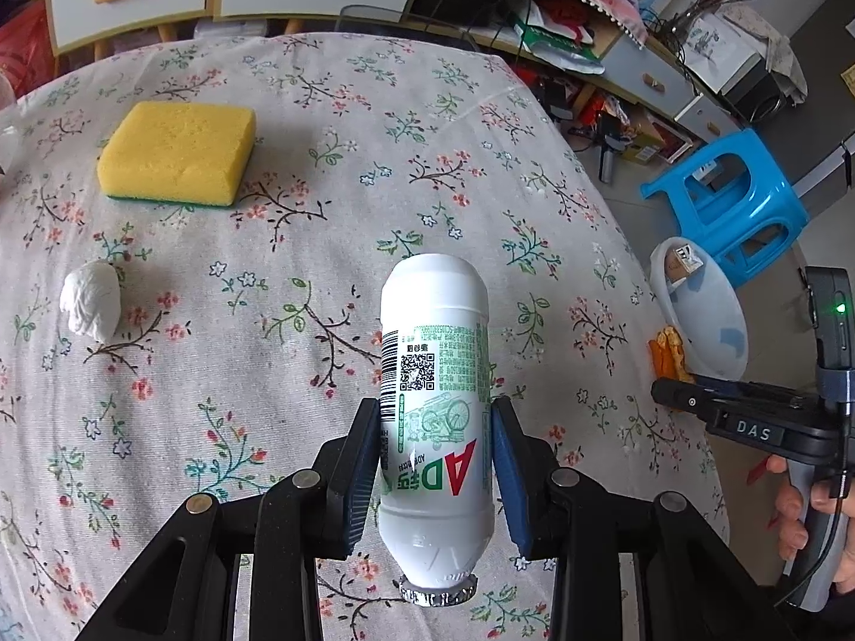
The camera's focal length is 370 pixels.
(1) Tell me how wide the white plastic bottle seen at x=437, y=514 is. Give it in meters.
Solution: About 0.032 meters.
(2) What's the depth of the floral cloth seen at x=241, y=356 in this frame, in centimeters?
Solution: I'd say 15.4 centimeters.
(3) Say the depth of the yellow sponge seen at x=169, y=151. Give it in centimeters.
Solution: Around 14.2 centimeters.
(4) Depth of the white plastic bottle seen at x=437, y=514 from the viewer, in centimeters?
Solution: 9.0 centimeters, roughly.
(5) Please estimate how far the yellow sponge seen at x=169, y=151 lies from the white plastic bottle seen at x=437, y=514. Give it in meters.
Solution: Approximately 0.209 meters.
